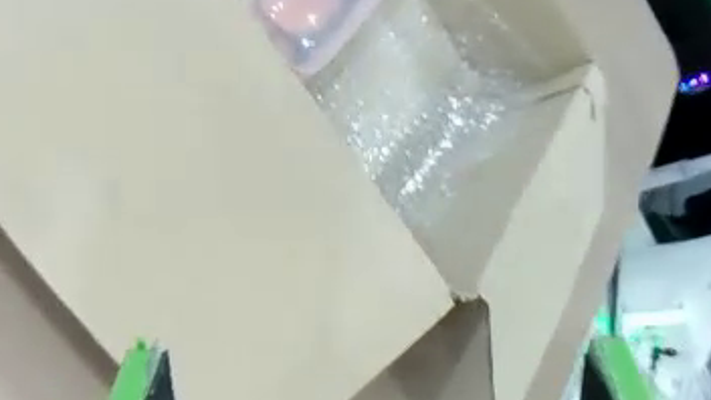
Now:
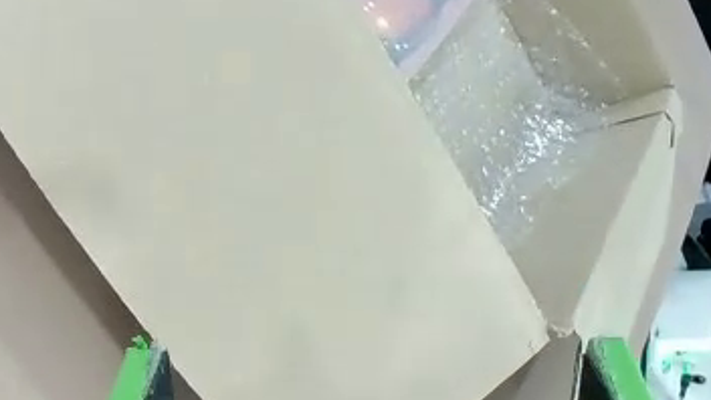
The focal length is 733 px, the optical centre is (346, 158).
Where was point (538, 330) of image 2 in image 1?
[438, 295]
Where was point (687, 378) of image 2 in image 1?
[658, 352]
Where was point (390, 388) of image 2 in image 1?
[296, 353]
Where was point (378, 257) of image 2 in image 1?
[274, 232]
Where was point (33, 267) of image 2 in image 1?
out of view
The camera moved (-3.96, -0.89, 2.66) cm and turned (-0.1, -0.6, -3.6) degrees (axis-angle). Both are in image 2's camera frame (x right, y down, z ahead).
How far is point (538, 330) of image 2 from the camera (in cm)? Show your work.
In image 1: (438, 295)
Lens distortion: too large to triangulate
Depth by eye ≈ 29.5 cm
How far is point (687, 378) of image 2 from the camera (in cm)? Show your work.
In image 1: (658, 352)
Lens distortion: too large to triangulate
Depth by eye ≈ 83.9 cm
